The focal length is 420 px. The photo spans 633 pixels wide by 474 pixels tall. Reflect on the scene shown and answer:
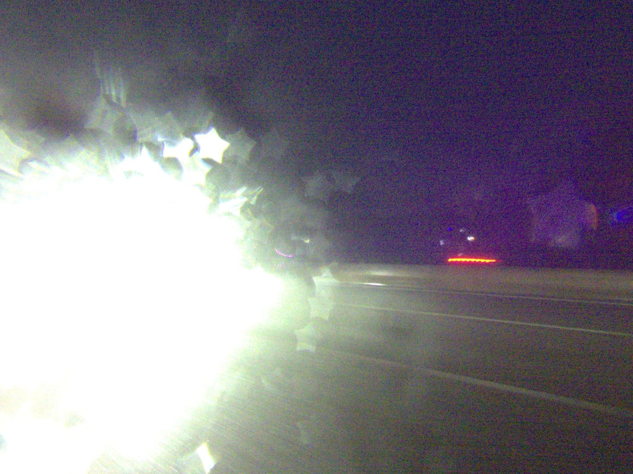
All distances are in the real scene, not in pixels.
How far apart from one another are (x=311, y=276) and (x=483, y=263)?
7059mm

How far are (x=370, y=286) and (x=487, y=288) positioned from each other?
4.08 meters

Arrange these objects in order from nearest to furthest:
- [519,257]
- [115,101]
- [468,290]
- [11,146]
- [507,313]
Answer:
[115,101]
[507,313]
[519,257]
[468,290]
[11,146]

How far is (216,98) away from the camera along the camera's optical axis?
134cm

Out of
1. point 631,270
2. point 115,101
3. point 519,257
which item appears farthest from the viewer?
point 519,257

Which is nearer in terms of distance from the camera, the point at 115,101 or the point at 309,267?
the point at 115,101

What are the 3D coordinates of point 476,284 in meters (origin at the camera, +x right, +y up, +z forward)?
(5.08, -1.45, 13.04)

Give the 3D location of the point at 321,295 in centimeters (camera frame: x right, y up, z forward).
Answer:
(19, -175, 1298)

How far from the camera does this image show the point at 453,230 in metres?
42.7

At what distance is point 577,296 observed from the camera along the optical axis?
1093 centimetres

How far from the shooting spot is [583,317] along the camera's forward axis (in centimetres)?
799

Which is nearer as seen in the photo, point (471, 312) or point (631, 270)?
point (471, 312)

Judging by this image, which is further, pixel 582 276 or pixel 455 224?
pixel 455 224

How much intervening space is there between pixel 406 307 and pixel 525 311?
8.58 ft

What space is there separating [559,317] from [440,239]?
38063mm

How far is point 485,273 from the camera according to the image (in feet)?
42.6

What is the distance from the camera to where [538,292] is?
458 inches

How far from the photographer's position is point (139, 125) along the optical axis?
4.65 feet

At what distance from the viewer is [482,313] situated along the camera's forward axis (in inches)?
353

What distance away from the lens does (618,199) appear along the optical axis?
3400cm

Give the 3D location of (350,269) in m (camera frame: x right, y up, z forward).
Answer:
(1.37, -1.27, 16.81)

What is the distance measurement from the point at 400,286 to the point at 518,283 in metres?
4.03

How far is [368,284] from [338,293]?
2.91 m
